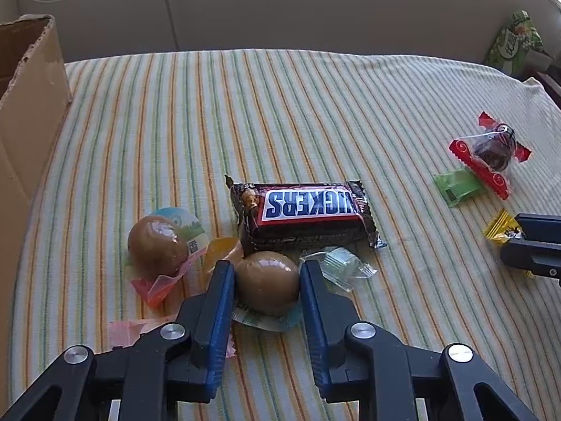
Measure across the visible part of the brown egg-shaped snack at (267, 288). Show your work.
Actual size ≈ 2.5 cm
Edge pixels: (267, 251), (267, 314)
Size in pixels = 314 - 251 = 63 px
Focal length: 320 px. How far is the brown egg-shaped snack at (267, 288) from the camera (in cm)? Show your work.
Distance = focal length · actual size / size in pixels = 320 · 2.5 / 63 = 12.7 cm
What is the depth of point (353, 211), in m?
0.146
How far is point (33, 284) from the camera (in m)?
0.114
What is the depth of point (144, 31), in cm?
51.2
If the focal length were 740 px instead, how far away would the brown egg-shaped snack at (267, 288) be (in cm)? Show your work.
Distance = focal length · actual size / size in pixels = 740 · 2.5 / 63 = 29.4 cm
